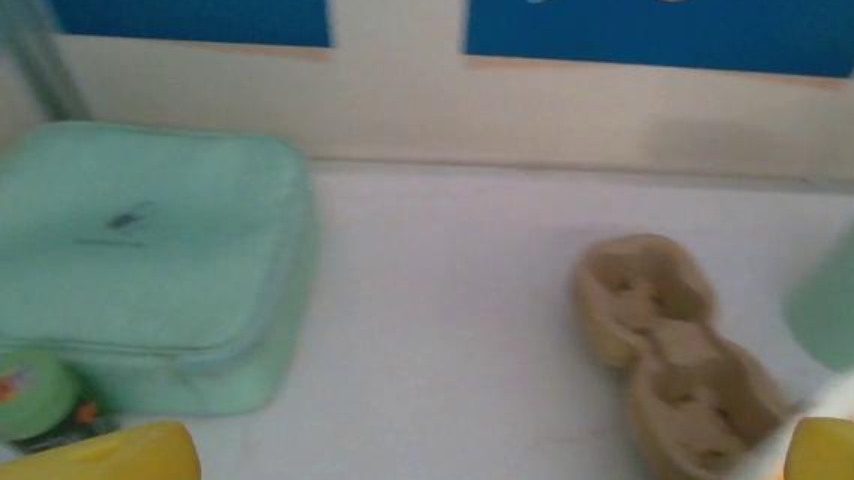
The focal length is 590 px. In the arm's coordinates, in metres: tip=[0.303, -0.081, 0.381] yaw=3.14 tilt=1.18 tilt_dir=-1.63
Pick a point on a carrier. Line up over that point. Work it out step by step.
Carrier: at (668, 360)
Spot straight below the gripper: below the image
Error right in the image ~ 0.170 m
Error up in the image ~ 0.183 m
Image right, in the arm's axes = (cos(yaw), sin(yaw)) = (cos(3.14), sin(3.14)) = (-1.000, 0.002)
Image up, in the arm's axes = (-sin(yaw), cos(yaw)) = (-0.002, -1.000)
Move = error right * image right + error up * image up = 0.170 * (-1.000, 0.002) + 0.183 * (-0.002, -1.000) = (-0.170, -0.183) m
Target = tip + move = (0.303, -0.081) + (-0.170, -0.183) = (0.133, -0.264) m
Length of the move = sqrt((-0.170)**2 + (-0.183)**2) = 0.250 m
Lined up already (within 0.02 m)? 0.250 >= 0.02, so no
